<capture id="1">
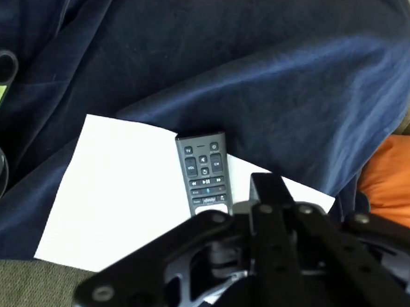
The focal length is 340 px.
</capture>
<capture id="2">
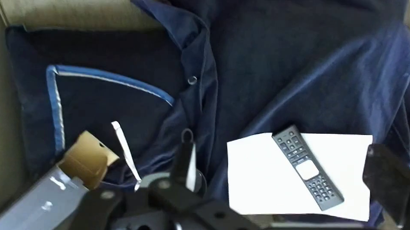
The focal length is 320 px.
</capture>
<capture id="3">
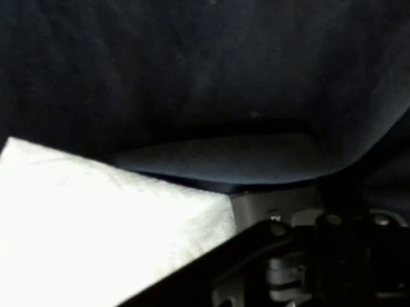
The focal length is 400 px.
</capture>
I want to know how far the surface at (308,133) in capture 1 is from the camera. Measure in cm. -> 37.8 centimeters.
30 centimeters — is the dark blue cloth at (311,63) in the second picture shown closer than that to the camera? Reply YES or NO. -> NO.
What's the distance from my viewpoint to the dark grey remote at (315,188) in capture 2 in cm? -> 60.8 centimeters.
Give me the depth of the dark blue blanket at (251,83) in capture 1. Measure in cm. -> 36.4 centimeters.
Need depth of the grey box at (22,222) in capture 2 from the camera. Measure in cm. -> 59.9 centimeters.
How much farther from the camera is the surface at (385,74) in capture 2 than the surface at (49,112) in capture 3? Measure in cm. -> 46.0 centimeters.
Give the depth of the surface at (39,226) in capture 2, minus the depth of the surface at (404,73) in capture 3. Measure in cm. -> 46.6 centimeters.
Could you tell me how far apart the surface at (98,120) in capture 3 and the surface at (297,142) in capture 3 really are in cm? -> 7.3 centimeters.
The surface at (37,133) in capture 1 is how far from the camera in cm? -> 35.0 centimeters.
